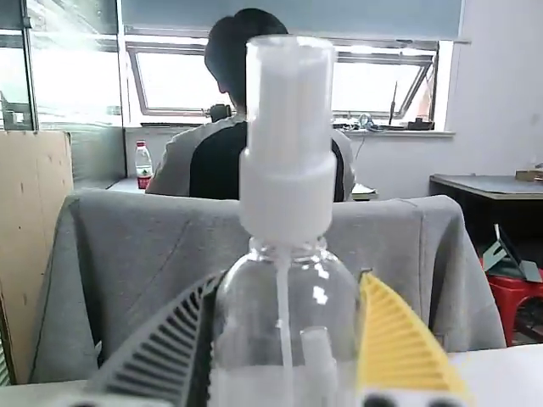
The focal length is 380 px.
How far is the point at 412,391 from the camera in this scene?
0.08m

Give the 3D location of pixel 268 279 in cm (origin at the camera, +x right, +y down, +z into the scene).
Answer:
(-0.1, 1.9, 9.8)

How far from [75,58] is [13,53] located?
340 mm

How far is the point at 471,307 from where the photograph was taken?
1.492ft

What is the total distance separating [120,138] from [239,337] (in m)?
1.61

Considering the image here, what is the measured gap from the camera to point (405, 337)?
9.2 centimetres

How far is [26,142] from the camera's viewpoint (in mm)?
836

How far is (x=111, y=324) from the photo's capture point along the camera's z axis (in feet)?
1.42

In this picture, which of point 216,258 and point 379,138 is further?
point 379,138

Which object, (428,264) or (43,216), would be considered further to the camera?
(43,216)

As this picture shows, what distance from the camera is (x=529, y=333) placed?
1.43 metres

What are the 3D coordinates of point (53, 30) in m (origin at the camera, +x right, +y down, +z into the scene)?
(-0.589, -0.469, 1.031)

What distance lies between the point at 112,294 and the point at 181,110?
4.900 ft

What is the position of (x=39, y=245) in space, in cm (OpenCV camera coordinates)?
(-53.3, 9.2, 88.2)

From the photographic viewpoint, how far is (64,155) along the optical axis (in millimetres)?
1001

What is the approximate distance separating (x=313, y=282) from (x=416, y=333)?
27mm

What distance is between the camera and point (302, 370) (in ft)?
0.32

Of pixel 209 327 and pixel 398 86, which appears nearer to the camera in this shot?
pixel 209 327

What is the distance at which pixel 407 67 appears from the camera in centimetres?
213.6

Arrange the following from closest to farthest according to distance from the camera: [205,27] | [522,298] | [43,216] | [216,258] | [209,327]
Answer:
1. [209,327]
2. [216,258]
3. [43,216]
4. [522,298]
5. [205,27]

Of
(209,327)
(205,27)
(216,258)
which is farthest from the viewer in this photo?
(205,27)

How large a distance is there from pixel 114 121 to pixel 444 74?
5.627ft

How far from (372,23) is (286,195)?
2082mm
